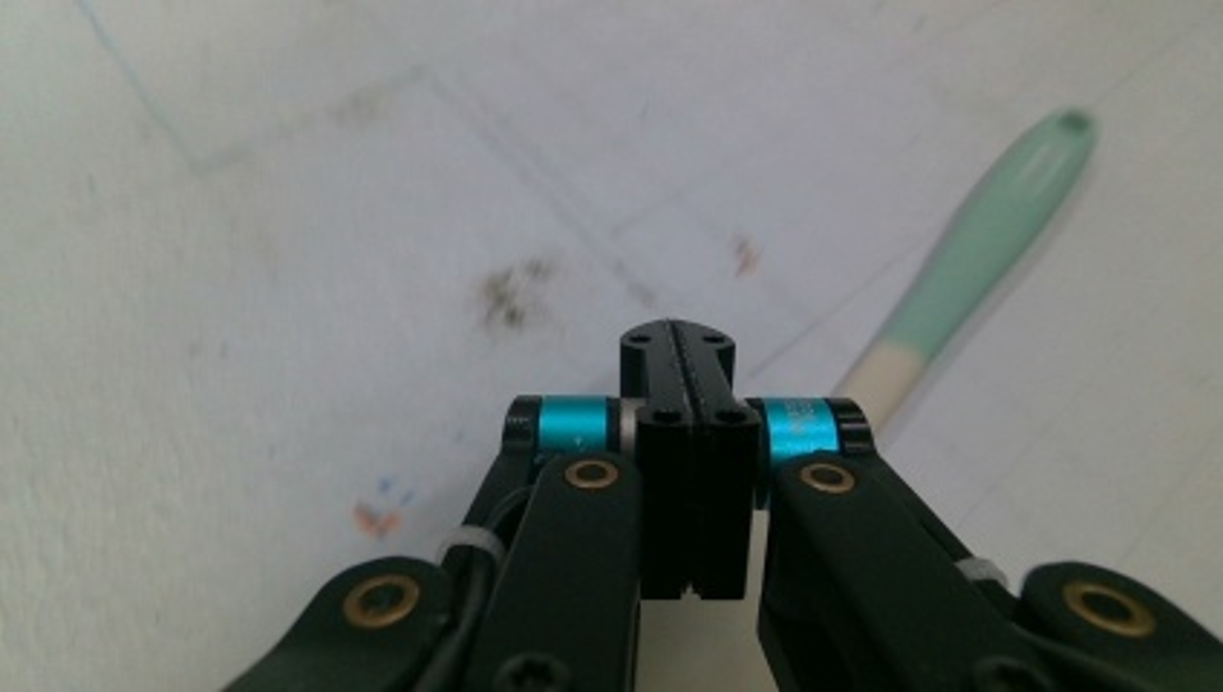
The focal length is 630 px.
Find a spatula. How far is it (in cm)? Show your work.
Pixel: (985, 237)
Opposite edges: (942, 239), (999, 282)
Size in pixels = √((999 - 942)² + (282 - 239)²) = 71 px
True size ≈ 1.7 cm
Distance = focal length · true size / size in pixels = 630 · 1.7 / 71 = 15.1 cm
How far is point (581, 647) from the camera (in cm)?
4.8
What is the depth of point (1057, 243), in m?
0.159
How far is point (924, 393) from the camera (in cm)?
13.4
